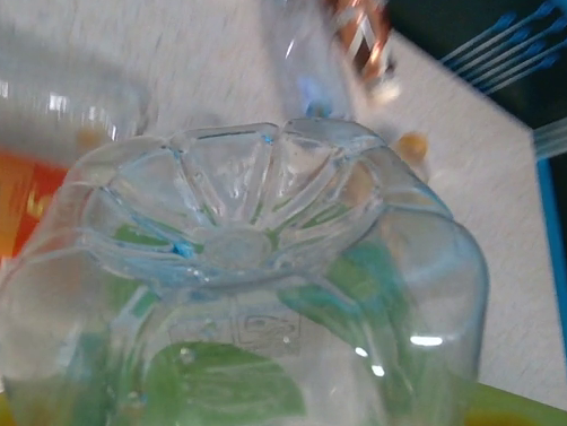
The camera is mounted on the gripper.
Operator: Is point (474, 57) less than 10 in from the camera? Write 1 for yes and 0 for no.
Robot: 0
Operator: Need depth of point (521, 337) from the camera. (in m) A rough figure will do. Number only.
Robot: 0.55
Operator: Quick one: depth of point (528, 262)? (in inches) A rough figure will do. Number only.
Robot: 24
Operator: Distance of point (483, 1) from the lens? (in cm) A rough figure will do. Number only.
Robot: 54
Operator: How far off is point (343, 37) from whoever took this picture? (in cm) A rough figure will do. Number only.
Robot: 47
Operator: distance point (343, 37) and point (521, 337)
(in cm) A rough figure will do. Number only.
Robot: 41
